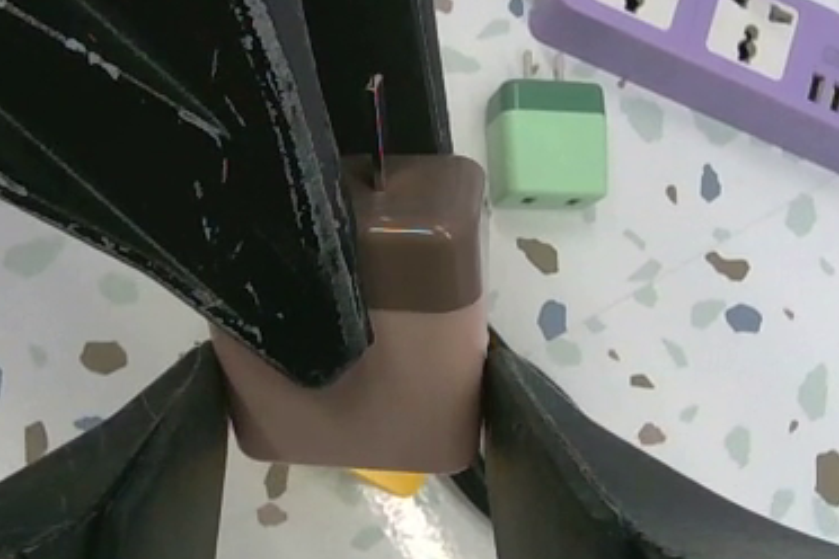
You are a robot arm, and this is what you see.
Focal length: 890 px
A box must be placed so both the purple power strip and the green plug are to its right in the image. Which one should it sit just beside, the green plug or the purple power strip? The green plug
If a robot asked for the rightmost of the purple power strip and the green plug picked the purple power strip, did it make a mistake? No
